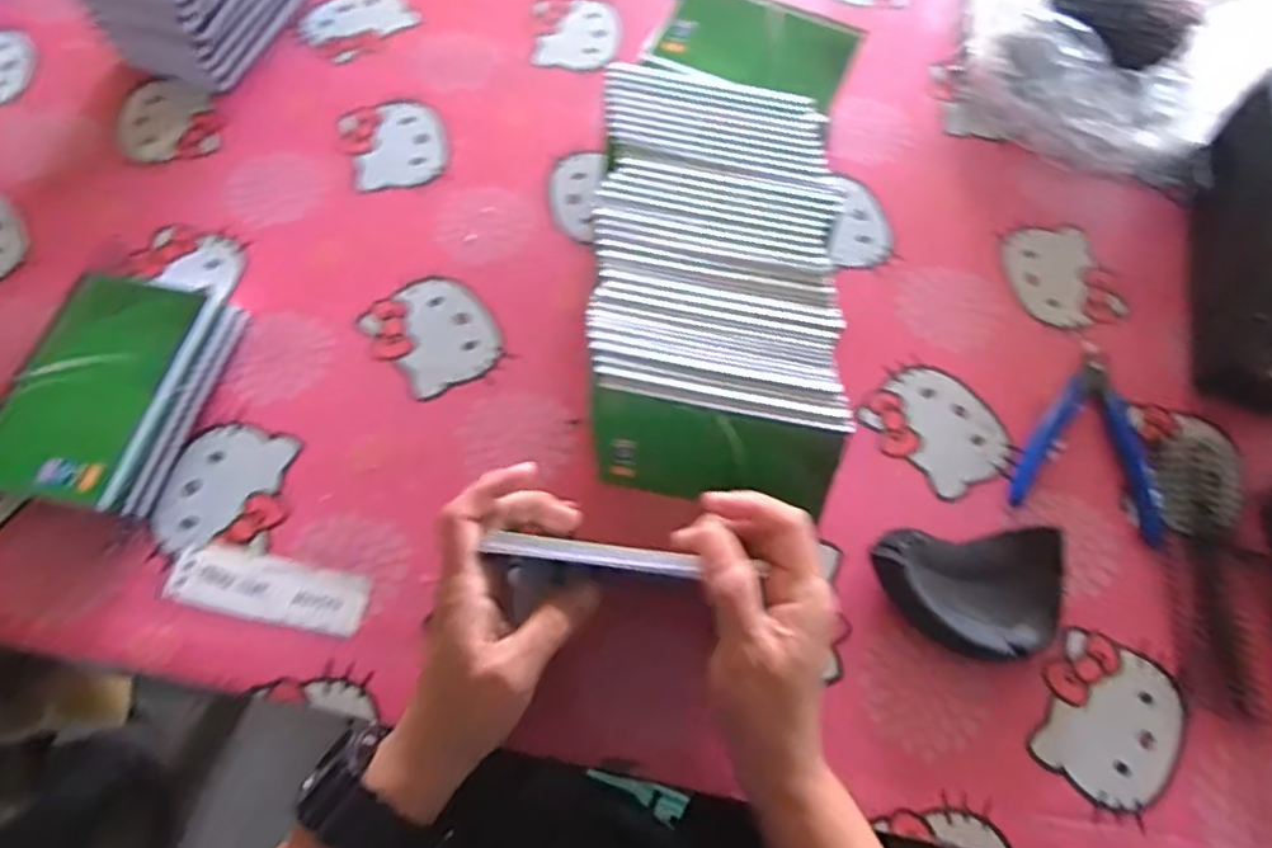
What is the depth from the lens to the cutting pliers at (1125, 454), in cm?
45.5
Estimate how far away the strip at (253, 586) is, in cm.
41.1
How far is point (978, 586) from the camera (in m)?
0.394
